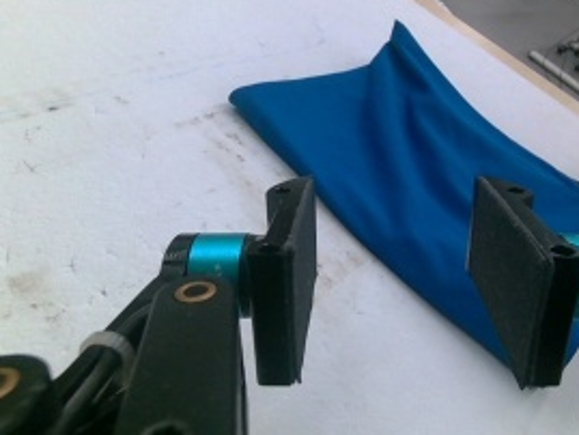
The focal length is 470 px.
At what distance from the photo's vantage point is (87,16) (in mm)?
305

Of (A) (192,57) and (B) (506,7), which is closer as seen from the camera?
(A) (192,57)

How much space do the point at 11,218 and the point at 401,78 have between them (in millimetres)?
266

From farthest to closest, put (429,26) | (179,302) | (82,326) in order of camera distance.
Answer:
(429,26) > (82,326) > (179,302)

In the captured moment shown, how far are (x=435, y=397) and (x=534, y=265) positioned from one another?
13.3 centimetres

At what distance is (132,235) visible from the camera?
0.667ft

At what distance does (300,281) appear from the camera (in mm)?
88

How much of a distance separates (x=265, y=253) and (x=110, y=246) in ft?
0.439

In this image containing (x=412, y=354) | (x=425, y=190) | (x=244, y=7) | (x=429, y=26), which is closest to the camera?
(x=412, y=354)

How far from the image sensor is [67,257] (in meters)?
0.189

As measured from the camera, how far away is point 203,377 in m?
0.058

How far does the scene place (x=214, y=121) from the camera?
269 mm

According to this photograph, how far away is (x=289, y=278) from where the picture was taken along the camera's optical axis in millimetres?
82

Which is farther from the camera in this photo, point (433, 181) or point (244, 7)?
point (244, 7)

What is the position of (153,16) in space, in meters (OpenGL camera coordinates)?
(-0.090, 0.136, -0.327)

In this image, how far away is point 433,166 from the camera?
0.963 feet

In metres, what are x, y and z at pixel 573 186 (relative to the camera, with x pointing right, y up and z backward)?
(0.204, 0.022, -0.312)

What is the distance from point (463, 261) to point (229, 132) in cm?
14.8

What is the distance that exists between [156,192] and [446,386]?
155mm

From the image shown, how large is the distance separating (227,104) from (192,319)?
0.759 ft

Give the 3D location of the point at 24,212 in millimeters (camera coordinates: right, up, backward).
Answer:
(-103, 2, -198)

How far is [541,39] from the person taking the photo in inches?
107.77

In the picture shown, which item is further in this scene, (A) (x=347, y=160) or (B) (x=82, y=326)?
(A) (x=347, y=160)
